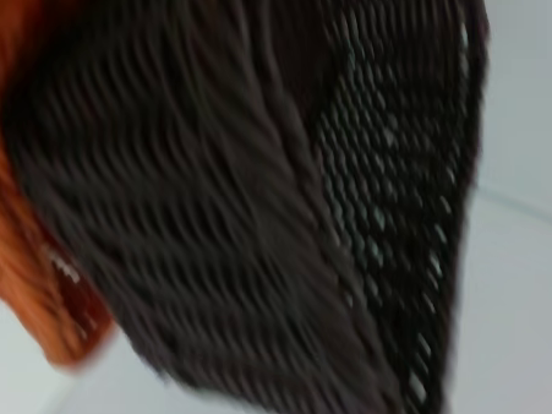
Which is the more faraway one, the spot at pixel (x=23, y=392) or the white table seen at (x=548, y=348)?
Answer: Probably the white table seen at (x=548, y=348).
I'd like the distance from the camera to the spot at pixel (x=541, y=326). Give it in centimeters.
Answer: I'd estimate 60.4 cm.
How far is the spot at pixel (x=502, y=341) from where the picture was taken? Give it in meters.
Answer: Around 0.599 m.
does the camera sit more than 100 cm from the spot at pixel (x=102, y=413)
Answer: Nope
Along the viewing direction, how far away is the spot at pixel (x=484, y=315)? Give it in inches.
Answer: I'd say 23.9 in.
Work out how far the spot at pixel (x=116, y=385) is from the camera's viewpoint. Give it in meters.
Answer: 0.584 m or so.
